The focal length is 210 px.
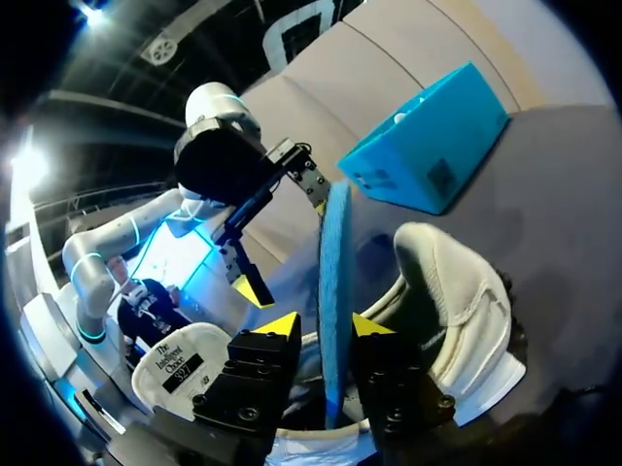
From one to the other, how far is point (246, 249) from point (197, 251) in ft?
1.705

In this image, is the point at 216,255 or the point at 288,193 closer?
the point at 288,193

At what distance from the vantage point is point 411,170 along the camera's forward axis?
24.4 centimetres

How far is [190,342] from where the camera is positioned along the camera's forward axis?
9.6 cm

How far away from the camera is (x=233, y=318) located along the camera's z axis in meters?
2.080

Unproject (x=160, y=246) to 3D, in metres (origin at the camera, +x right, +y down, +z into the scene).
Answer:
(-1.701, 0.077, 1.623)

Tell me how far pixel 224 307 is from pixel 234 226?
2228 millimetres

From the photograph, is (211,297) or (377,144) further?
(211,297)

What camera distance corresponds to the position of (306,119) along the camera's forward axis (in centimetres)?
149.8

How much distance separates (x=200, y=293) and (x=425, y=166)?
7.686ft

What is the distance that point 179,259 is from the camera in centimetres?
169.6

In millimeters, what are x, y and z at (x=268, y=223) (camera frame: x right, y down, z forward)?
(-501, -133, 1780)

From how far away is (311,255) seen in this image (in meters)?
0.637

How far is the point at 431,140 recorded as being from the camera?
0.759 ft

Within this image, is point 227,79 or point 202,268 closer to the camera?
point 202,268

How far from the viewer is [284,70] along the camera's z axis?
4.514 ft

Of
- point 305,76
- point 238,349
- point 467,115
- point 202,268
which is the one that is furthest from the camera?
point 202,268

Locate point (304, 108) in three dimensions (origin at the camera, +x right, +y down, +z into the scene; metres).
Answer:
(-0.172, -1.110, 1.483)

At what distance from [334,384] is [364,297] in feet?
0.704

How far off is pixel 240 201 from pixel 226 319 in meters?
2.370

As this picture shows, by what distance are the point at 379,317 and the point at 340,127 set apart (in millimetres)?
1784

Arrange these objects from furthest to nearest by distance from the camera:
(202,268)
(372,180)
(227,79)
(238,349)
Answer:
(227,79) > (202,268) > (372,180) > (238,349)

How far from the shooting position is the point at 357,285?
315 millimetres
